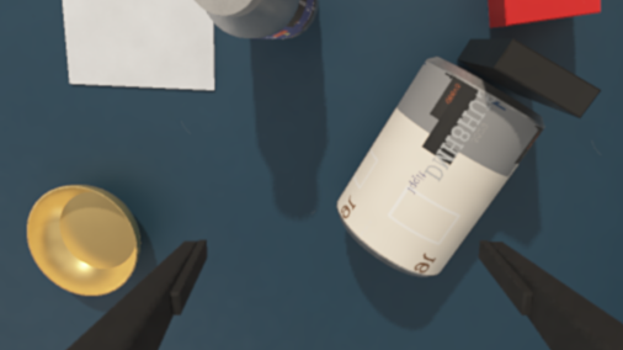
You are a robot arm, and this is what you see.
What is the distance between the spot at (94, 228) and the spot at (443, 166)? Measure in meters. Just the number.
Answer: 0.26
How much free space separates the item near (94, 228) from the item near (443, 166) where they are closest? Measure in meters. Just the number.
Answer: 0.15
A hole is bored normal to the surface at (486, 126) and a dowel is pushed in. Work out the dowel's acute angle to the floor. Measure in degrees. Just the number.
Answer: 88
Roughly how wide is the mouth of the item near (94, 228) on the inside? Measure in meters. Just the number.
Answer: 0.08
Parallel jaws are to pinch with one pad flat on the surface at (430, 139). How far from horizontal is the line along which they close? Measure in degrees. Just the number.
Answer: 62
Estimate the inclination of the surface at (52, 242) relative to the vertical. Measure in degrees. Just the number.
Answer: 36
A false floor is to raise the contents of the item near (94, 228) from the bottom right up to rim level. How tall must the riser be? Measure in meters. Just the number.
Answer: 0.02
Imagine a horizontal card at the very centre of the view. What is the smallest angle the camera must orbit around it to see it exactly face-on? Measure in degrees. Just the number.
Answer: 19
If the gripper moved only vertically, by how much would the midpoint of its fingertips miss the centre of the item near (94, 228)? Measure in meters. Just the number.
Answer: 0.21
